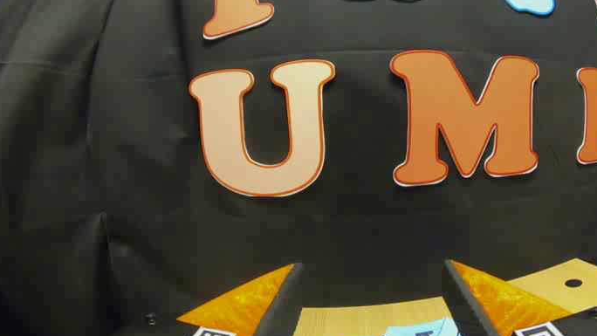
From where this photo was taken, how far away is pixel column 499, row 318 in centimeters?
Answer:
6.9 centimetres.
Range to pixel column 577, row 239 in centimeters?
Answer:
46.5 centimetres.
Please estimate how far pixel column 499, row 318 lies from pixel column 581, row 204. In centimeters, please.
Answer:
77.3 centimetres.
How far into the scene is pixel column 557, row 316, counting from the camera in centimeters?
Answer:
5.3 centimetres.
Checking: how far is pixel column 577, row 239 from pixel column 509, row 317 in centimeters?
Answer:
81.2 centimetres.
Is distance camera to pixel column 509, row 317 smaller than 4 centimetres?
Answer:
No.
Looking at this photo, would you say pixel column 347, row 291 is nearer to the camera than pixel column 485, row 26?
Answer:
No.
